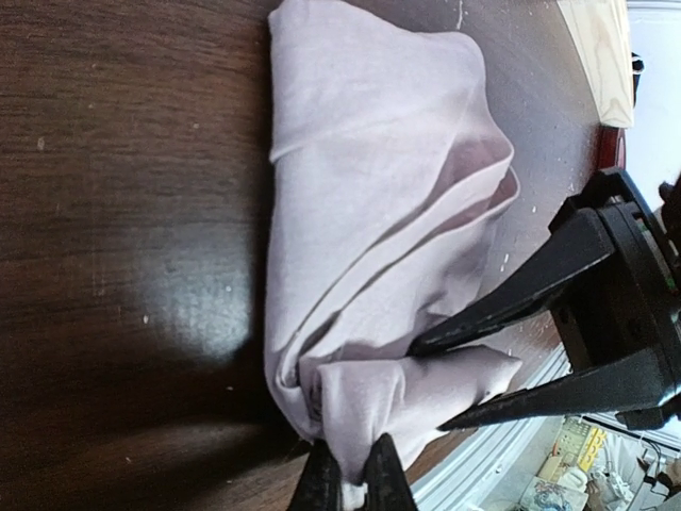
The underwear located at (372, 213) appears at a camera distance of 3.7 inches.
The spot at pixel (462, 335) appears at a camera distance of 4.2 inches.
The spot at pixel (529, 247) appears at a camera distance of 8.5 inches.
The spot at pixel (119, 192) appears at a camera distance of 2.2 inches.
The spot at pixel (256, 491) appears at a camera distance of 3.7 inches.
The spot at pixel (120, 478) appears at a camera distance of 2.5 inches.
